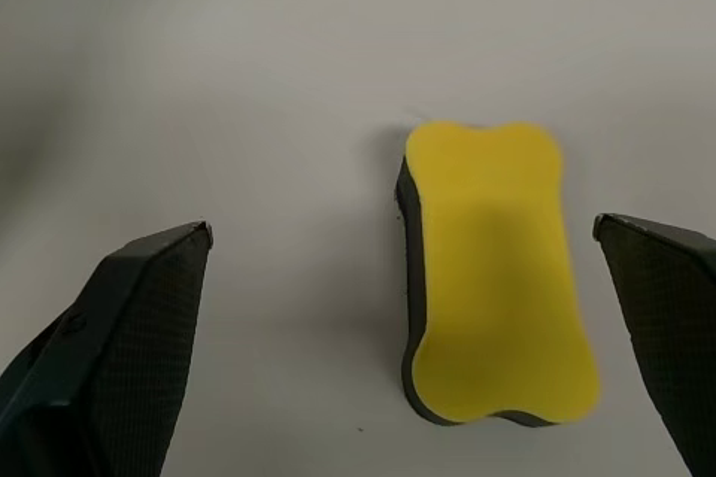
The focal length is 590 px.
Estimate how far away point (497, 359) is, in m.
0.125
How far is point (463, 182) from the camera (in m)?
0.144
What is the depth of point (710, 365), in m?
0.073
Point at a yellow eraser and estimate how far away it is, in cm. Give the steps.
Location: (497, 270)
Edge pixels: (492, 126), (501, 415)
Span in pixels = √((501 - 492)² + (415 - 126)²) = 289 px
Real span ≈ 6.9 cm
Depth = focal length × real span / span in pixels = 590 × 6.9 / 289 = 14.1 cm
